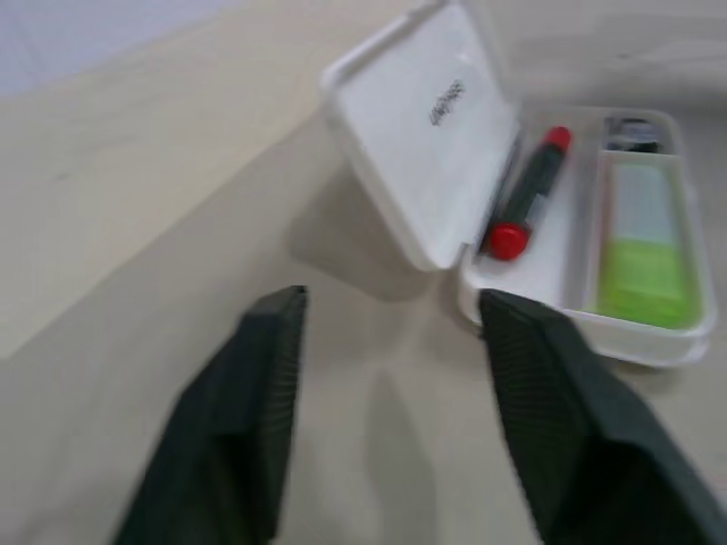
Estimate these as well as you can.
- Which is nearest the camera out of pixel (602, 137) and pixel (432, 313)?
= pixel (432, 313)
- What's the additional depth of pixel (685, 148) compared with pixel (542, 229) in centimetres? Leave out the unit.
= 4.1
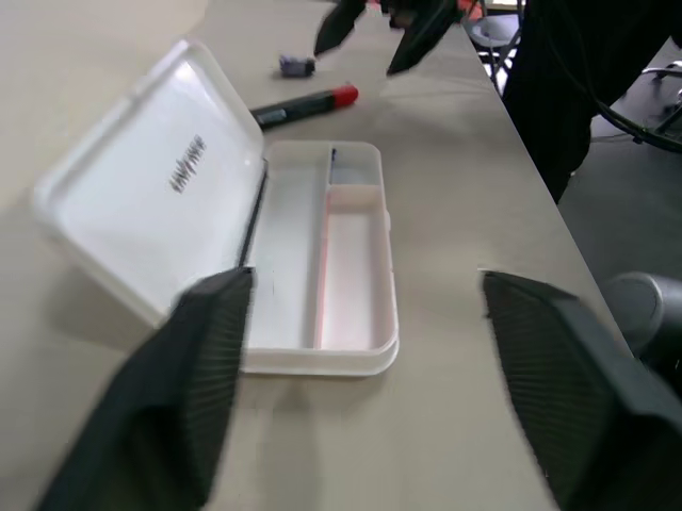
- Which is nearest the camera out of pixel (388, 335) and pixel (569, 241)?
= pixel (388, 335)
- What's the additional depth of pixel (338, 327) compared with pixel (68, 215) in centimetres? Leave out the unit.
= 6.7
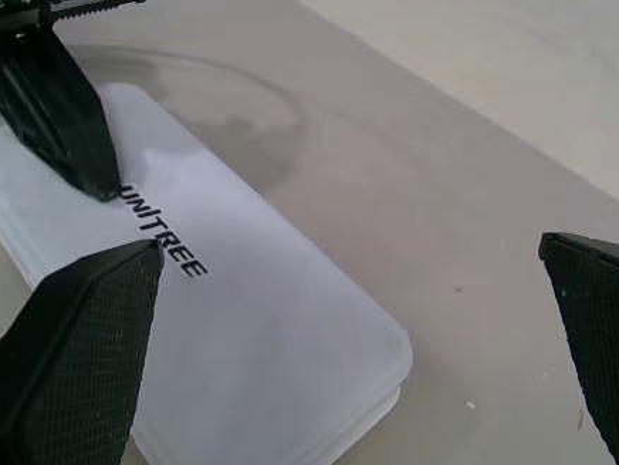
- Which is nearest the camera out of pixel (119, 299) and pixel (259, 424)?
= pixel (119, 299)
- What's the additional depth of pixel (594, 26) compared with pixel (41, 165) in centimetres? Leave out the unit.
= 21.6
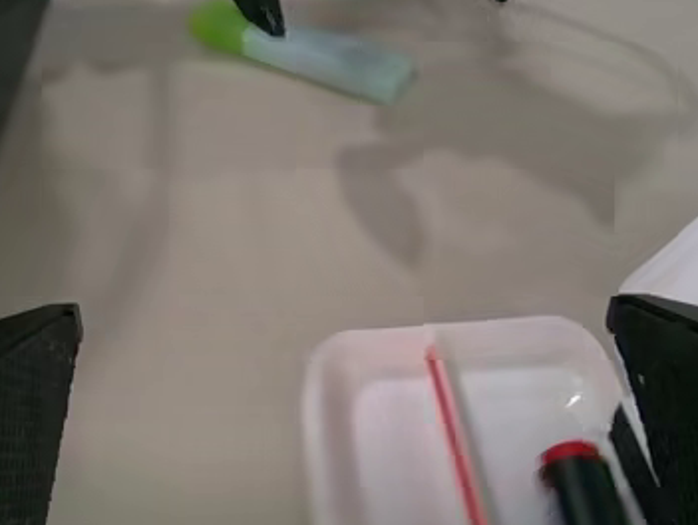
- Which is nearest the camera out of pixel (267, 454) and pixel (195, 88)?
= pixel (267, 454)
